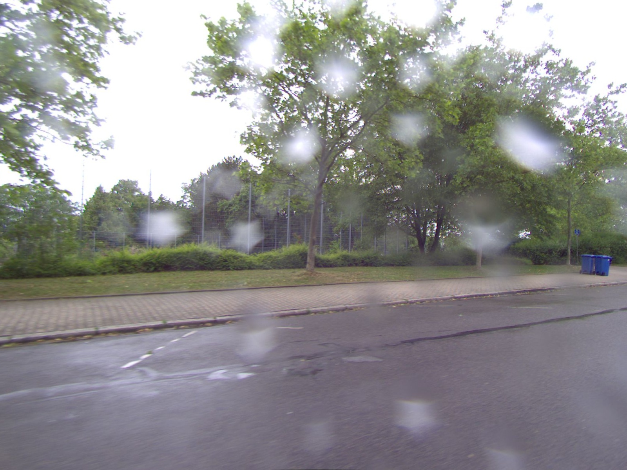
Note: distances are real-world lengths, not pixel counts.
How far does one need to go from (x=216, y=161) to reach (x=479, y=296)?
45.5 metres

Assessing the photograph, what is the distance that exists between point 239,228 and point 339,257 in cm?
2861

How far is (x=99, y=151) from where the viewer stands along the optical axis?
1330 cm

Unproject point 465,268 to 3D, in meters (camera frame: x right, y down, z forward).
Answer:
(7.66, 1.59, 19.24)

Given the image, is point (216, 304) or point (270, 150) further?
point (270, 150)

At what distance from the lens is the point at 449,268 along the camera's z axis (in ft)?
61.4

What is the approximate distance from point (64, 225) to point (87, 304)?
6.97 meters

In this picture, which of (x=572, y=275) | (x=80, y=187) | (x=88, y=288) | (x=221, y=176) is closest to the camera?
(x=88, y=288)

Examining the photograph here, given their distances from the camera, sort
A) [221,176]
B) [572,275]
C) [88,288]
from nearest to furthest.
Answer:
[88,288], [572,275], [221,176]

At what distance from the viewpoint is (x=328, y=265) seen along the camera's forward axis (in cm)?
1738

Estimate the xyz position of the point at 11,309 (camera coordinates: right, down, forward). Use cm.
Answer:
(-579, 137, 749)

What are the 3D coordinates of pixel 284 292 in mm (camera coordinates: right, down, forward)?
(-793, 1513, 10612)

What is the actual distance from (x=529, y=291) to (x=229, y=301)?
1013 centimetres

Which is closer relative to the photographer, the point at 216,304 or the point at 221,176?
the point at 216,304

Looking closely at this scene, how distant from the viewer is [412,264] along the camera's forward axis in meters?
19.6

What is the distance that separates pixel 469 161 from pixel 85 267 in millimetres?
16700

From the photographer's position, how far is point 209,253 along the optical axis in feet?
50.7

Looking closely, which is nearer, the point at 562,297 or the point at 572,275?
the point at 562,297

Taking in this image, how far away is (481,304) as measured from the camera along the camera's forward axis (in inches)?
379

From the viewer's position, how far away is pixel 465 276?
54.0 ft

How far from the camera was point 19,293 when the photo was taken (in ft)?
28.9

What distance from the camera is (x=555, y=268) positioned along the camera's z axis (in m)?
21.4

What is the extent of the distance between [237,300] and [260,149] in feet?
27.9
